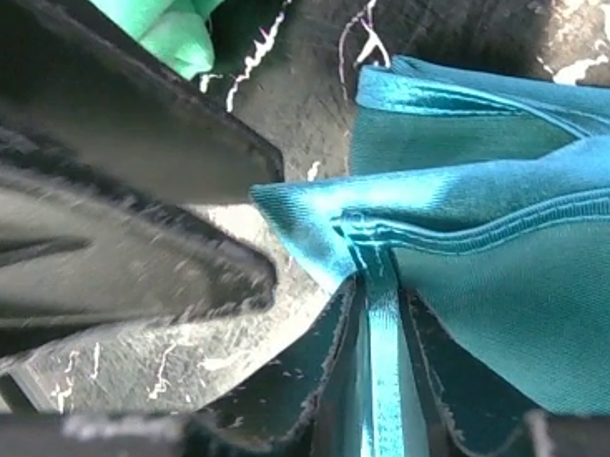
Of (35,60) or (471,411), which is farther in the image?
(35,60)

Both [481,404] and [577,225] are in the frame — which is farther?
[577,225]

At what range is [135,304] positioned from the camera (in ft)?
0.399

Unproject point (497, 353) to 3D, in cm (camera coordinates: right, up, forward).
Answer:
(3.7, -2.4, 12.2)

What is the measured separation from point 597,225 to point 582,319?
0.018 meters

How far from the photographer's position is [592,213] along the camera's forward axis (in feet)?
0.344

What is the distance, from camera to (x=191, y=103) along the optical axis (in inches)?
5.06

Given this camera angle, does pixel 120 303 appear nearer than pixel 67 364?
Yes

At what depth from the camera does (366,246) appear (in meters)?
0.127

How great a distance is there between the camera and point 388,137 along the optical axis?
0.141 meters

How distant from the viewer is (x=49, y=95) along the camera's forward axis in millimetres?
125

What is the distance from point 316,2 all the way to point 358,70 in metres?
0.021

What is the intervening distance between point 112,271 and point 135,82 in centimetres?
3.5

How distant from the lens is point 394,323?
12.7 centimetres

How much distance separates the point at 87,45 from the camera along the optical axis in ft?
0.389

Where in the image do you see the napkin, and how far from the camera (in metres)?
[592,293], 0.111 metres

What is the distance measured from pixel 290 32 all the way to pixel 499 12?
62 millimetres

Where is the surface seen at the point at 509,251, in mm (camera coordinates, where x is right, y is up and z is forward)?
(37, -4, 114)
